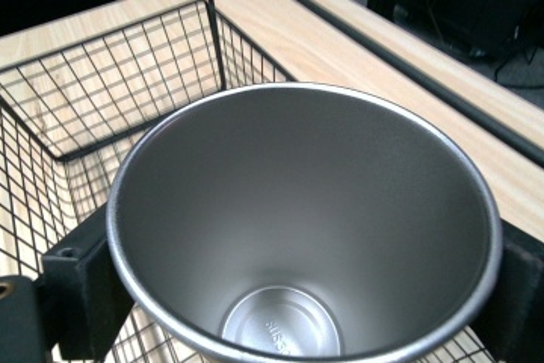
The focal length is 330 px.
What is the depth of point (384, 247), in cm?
9.5
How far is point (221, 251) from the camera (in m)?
0.106
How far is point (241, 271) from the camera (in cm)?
11.4
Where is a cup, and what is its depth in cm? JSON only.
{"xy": [304, 227], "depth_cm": 11.2}
